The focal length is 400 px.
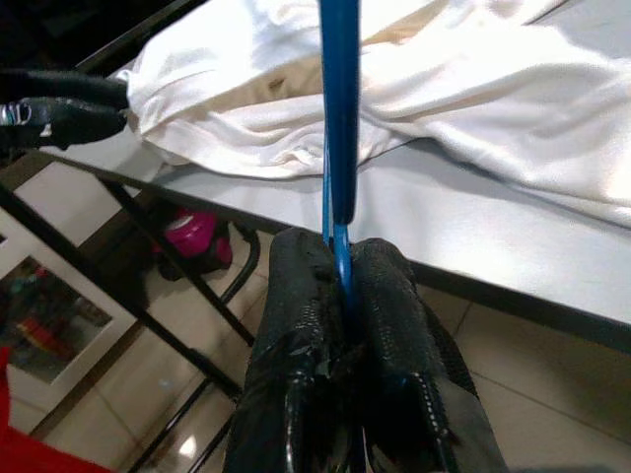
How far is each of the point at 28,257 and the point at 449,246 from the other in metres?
1.111

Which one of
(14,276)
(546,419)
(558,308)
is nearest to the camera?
(558,308)

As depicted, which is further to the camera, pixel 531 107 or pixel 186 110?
pixel 186 110

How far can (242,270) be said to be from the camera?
47.03 inches

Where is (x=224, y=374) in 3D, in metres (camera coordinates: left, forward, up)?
(0.226, 0.933, -0.334)

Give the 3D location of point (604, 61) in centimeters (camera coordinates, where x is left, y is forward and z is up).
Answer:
(-10.7, 14.9, 6.5)

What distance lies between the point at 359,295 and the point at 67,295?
3.994 ft

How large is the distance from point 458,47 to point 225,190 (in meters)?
0.164

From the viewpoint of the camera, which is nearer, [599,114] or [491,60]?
[599,114]

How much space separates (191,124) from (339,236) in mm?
229

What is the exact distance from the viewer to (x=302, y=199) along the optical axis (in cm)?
23.0

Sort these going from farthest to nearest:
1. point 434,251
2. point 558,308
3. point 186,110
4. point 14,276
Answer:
point 14,276, point 186,110, point 434,251, point 558,308

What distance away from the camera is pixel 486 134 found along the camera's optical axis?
0.184 metres

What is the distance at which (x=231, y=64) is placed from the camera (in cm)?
26.3

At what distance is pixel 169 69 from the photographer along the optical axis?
253mm

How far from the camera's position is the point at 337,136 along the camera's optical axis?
63mm

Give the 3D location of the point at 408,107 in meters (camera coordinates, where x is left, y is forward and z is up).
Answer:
(-0.046, 0.206, 0.066)

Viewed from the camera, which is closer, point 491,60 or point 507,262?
point 507,262

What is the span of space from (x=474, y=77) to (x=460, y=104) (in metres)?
0.014

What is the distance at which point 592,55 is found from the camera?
15.3 cm

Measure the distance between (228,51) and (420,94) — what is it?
13.9cm

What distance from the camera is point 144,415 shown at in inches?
38.99

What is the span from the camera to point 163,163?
1.121 ft
